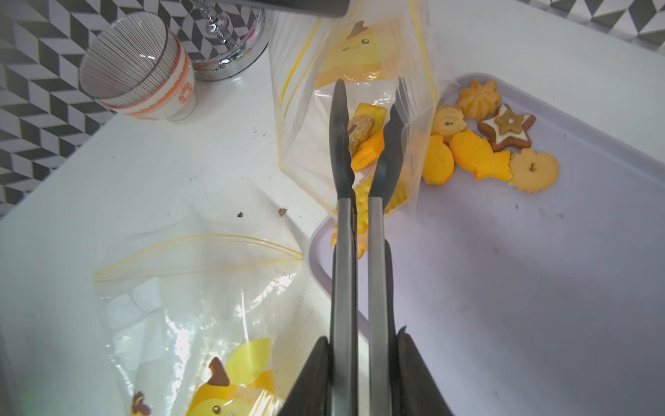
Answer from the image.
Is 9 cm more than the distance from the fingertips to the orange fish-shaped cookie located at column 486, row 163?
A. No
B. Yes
A
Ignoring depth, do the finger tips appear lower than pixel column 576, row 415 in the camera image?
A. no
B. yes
A
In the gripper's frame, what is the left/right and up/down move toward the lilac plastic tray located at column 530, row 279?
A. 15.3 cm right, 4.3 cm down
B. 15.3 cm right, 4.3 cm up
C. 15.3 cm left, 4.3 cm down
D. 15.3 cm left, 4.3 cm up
A
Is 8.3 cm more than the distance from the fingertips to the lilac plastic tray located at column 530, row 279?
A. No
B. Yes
A
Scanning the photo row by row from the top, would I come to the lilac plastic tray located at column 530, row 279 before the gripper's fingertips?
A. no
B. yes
B
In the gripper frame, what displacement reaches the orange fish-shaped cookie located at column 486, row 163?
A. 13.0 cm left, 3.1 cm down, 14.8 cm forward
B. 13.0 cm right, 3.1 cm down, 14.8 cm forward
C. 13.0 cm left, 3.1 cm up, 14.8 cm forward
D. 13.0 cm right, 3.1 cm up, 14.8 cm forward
D
